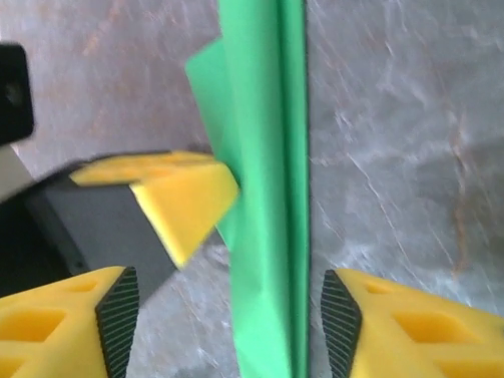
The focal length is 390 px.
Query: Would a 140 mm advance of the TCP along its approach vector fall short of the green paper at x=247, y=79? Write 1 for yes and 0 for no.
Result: 0
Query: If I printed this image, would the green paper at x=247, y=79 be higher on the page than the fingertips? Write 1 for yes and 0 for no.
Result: 1
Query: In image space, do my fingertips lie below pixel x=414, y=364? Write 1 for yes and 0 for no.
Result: 0
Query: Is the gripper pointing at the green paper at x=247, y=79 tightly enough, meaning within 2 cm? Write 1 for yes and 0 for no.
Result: 0
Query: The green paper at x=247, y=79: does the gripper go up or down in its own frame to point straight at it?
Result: up
